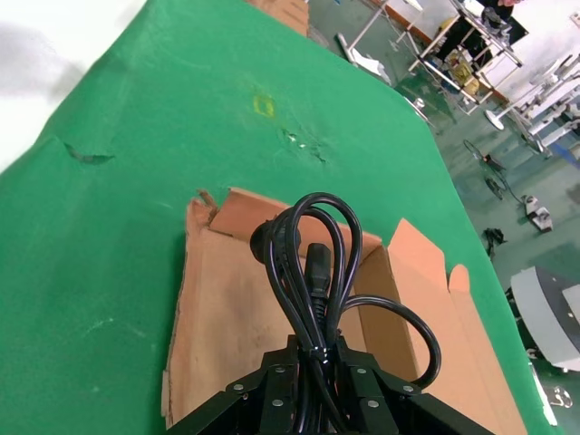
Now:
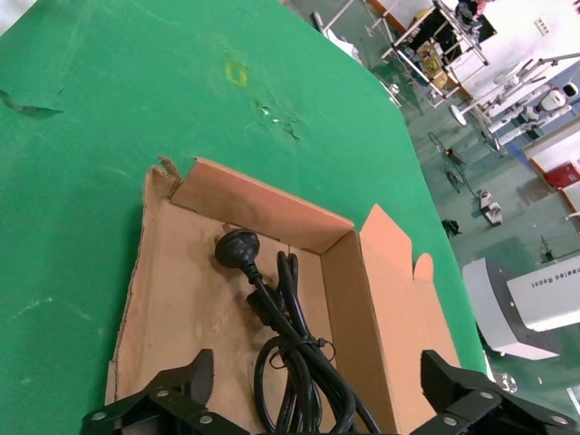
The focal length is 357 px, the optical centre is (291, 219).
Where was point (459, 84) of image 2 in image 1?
[492, 89]
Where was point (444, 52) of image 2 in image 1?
[473, 58]
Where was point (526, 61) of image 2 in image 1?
[564, 57]
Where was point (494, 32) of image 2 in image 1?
[525, 32]
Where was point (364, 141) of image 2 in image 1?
[391, 158]
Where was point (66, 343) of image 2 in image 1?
[126, 357]
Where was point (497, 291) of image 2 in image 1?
[552, 301]
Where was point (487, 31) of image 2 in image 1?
[517, 32]
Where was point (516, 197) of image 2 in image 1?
[566, 199]
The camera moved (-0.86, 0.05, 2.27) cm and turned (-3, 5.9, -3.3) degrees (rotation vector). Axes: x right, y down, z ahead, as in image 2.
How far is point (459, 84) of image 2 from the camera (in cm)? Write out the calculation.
Match in image 1: (492, 89)
Lens distortion: small
With the camera's turn undone = (492, 89) rotated by (3, -5.9, 3.3) degrees = (457, 85)
Shift in x = 457 - 459 = -2 px, too small to triangulate
Depth by eye ≈ 441.6 cm
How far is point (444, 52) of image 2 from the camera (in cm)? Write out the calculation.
Match in image 1: (473, 58)
Lens distortion: small
With the camera's turn undone = (473, 58) rotated by (3, -5.9, 3.3) degrees = (442, 53)
Shift in x = 442 - 444 = -2 px, too small to triangulate
Depth by eye ≈ 422.8 cm
